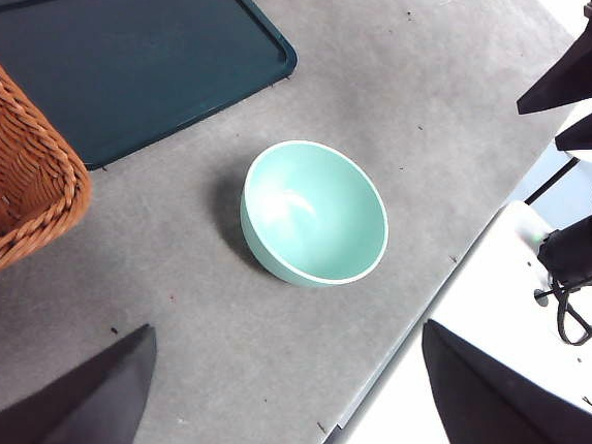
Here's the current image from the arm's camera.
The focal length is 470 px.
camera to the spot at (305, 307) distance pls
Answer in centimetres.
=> 38 cm.
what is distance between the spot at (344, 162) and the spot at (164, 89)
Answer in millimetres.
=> 167 mm.
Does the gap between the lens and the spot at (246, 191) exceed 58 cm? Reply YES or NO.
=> NO.
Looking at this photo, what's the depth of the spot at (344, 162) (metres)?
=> 0.39 m.
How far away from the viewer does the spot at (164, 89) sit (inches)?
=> 16 in.
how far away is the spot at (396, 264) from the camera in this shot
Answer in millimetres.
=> 435 mm.
